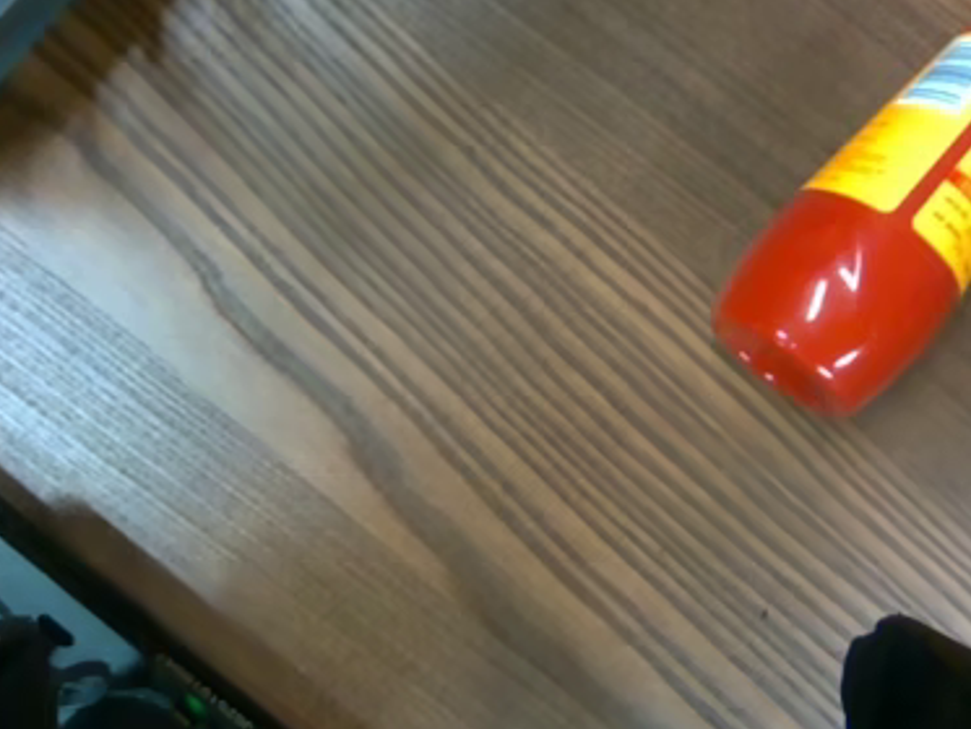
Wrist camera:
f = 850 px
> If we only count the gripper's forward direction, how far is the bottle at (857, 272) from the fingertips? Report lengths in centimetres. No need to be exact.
17 centimetres more.
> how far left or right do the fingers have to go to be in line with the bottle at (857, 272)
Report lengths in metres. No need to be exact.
That's 0.12 metres right.
